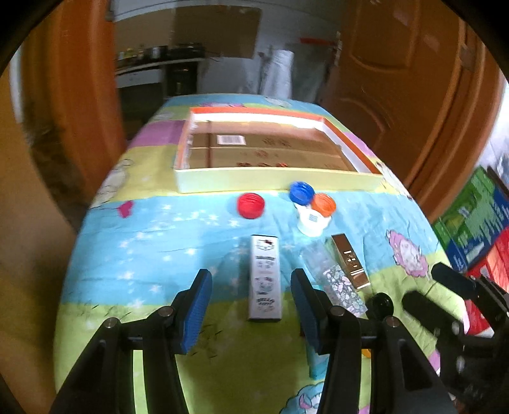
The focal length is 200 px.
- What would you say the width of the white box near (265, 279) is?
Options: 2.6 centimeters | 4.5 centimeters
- 2.6 centimeters
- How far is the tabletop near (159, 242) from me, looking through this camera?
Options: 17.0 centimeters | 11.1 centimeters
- 17.0 centimeters
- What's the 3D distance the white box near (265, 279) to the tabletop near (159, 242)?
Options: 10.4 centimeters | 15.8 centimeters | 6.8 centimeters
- 10.4 centimeters
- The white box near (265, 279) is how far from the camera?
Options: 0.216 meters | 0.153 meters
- 0.153 meters
